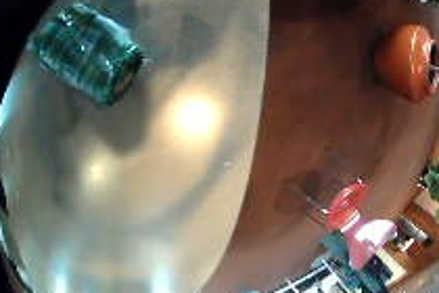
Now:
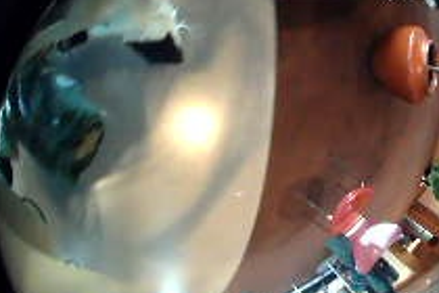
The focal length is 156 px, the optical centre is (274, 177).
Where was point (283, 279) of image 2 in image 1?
[277, 273]
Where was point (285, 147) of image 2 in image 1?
[283, 140]
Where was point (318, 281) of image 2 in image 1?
[312, 276]
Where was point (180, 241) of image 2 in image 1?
[170, 224]
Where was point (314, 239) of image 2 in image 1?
[309, 234]
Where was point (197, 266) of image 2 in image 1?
[187, 252]
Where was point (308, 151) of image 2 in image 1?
[306, 146]
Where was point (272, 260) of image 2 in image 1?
[267, 253]
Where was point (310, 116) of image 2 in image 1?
[309, 110]
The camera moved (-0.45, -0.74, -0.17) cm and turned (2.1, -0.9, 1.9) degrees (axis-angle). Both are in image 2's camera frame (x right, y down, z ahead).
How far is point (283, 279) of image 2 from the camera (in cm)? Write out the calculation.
In image 1: (277, 273)
Lens distortion: too large to triangulate
Depth by eye ≈ 219.5 cm
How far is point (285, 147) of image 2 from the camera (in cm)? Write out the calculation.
In image 1: (283, 140)
Lens distortion: small
With the camera's turn undone = (283, 140) rotated by (-2.1, 0.9, -1.9) degrees = (284, 146)
Parallax in x = 284 - 285 = -1 px, too small to triangulate
Depth by eye ≈ 104.1 cm
